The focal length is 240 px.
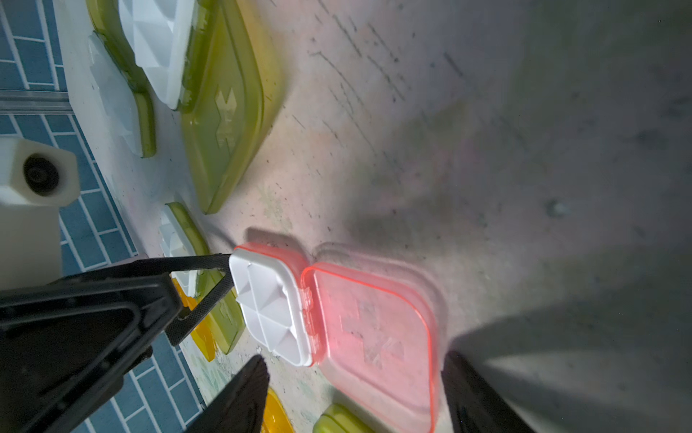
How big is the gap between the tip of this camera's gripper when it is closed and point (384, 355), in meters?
0.03

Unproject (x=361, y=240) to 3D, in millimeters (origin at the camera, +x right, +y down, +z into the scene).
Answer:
(6, 7, 108)

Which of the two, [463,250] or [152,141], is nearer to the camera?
[463,250]

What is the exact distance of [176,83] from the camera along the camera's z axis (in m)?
0.15

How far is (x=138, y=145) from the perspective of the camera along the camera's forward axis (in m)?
0.24

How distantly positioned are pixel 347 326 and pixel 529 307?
8.5 cm

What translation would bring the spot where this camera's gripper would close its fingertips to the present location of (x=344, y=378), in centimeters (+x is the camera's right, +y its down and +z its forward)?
(-0.3, 3.8, 5.5)

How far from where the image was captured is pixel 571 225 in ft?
0.20

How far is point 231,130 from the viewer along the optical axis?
0.14m

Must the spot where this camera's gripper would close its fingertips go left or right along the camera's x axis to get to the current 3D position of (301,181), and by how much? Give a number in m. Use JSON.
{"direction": "left", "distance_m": 0.024}

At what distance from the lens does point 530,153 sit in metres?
0.06

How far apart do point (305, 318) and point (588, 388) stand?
0.11 meters

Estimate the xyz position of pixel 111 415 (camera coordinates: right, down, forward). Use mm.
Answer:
(-494, 372, 505)

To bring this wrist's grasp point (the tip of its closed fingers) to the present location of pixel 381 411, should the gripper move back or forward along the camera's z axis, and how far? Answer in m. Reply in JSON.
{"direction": "forward", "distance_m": 0.041}

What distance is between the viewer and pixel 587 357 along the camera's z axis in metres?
0.07

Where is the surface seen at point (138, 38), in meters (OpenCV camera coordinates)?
(-0.126, -0.103, 0.145)

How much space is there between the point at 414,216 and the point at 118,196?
62.1cm

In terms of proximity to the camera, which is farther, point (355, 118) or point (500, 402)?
point (355, 118)

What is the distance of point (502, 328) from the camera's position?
80 mm

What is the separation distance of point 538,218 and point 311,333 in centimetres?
11.9

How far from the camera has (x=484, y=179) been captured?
7.1 cm

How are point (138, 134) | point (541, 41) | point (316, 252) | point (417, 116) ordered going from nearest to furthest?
point (541, 41)
point (417, 116)
point (316, 252)
point (138, 134)

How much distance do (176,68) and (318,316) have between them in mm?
157

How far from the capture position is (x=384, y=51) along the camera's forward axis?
7.8cm

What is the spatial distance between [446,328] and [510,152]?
0.06 meters

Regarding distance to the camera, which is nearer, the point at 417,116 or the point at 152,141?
the point at 417,116

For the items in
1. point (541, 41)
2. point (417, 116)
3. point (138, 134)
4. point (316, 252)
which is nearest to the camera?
point (541, 41)
